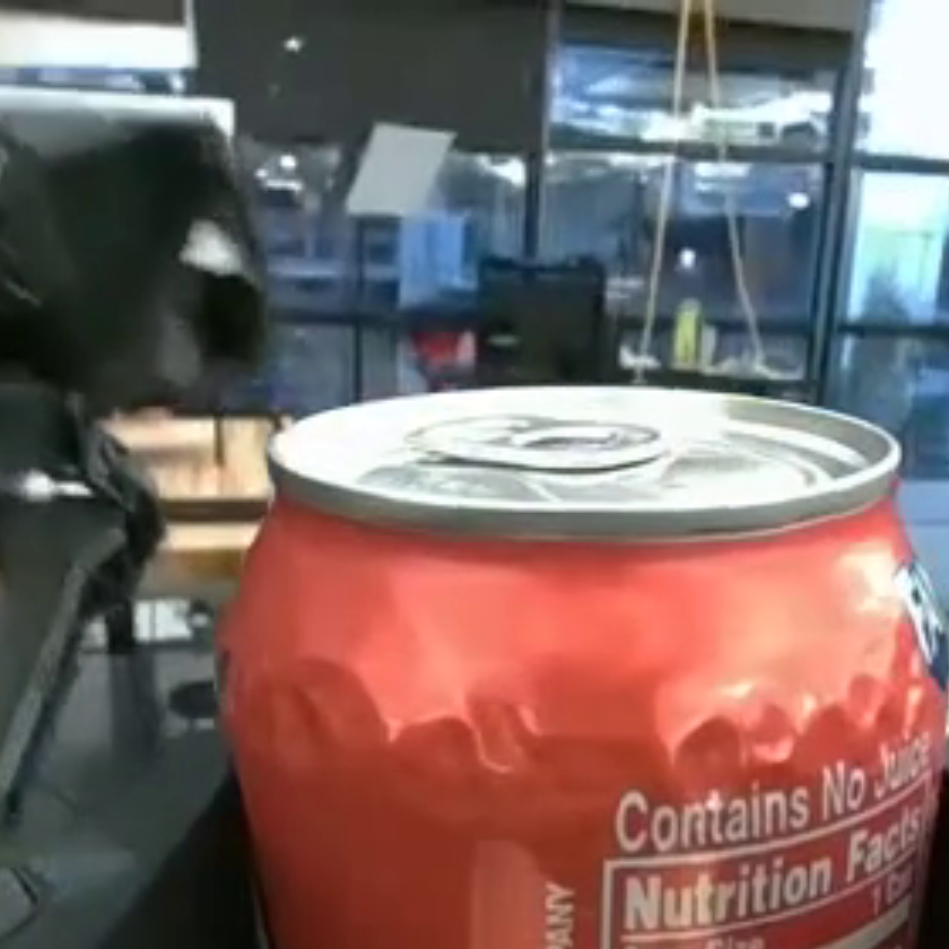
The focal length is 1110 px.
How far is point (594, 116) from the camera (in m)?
4.670
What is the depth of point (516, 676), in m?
0.072
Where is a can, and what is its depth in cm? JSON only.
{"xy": [584, 645], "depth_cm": 7.2}
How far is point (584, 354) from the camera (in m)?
3.752
